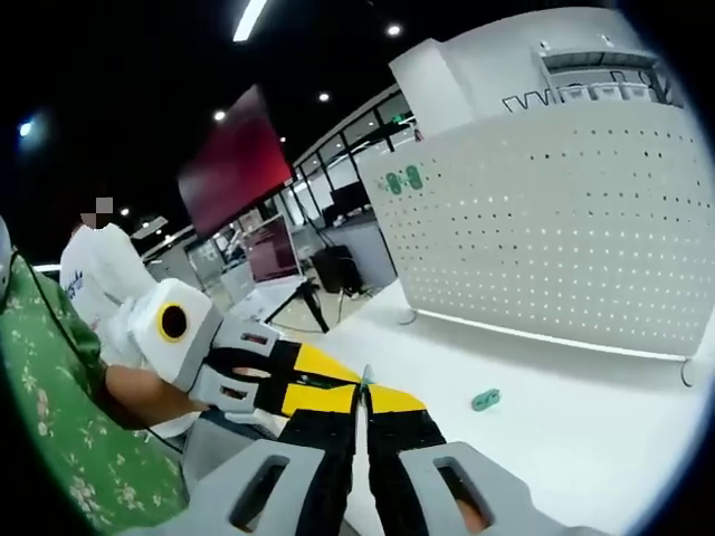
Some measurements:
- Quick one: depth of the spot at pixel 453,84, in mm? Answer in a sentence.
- The distance between the lens and the spot at pixel 453,84 is 1715 millimetres.
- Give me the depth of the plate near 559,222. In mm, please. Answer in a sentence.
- The scene depth at the plate near 559,222 is 228 millimetres.
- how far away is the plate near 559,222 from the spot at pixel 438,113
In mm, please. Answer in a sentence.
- The 3D distance between the spot at pixel 438,113 and the plate near 559,222 comes to 2597 millimetres.
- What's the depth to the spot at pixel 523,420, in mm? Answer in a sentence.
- Looking through the camera, the spot at pixel 523,420 is about 222 millimetres away.
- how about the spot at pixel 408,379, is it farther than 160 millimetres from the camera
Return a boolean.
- True
